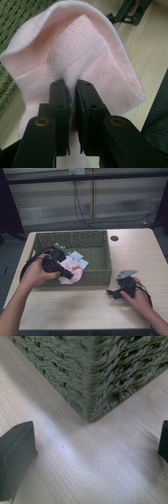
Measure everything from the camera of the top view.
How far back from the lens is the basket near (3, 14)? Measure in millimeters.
238mm

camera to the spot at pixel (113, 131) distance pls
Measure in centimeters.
7cm

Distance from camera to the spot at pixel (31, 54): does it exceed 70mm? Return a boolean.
true

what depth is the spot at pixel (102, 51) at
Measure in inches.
5in

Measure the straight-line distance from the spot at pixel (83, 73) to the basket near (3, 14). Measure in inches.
7in

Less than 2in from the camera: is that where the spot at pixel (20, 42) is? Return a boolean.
false

